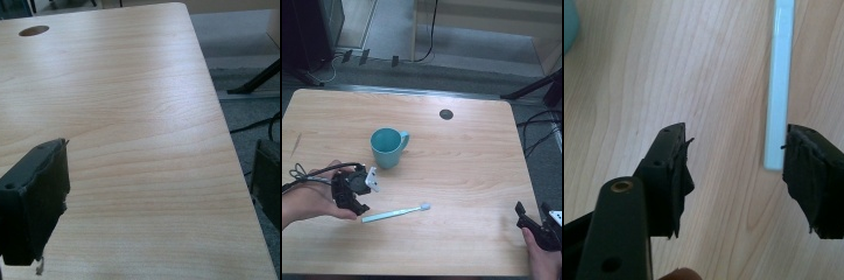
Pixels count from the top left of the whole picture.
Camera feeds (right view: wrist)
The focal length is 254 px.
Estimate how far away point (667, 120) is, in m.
0.18
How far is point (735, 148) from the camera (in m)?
0.17
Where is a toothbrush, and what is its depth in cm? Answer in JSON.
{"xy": [779, 82], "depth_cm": 16.2}
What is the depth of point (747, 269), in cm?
17.6
